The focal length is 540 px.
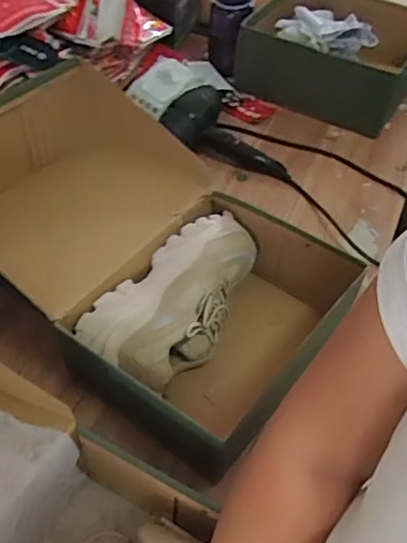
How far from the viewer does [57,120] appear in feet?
2.606

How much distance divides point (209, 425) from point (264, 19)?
843 mm

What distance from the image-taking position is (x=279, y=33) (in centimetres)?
114.1

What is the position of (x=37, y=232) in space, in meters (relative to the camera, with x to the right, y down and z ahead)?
(-0.254, -0.052, 0.819)

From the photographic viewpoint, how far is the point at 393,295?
0.262 m

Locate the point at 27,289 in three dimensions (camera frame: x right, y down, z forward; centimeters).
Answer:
(-27.3, 3.4, 82.0)

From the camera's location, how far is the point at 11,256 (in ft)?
2.639

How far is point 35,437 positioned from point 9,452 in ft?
0.108

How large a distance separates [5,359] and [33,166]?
28.7 cm

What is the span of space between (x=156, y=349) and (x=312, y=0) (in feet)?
2.931

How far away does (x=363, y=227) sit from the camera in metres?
0.949

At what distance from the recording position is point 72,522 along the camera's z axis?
58.2 centimetres

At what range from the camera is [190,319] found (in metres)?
0.679

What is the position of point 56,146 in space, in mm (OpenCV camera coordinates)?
(-217, -174, 807)

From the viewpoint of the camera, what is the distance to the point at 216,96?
1.081 meters

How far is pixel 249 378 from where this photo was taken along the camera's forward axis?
72.5 centimetres

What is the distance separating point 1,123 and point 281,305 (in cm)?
46.7

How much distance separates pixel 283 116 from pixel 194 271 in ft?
1.813
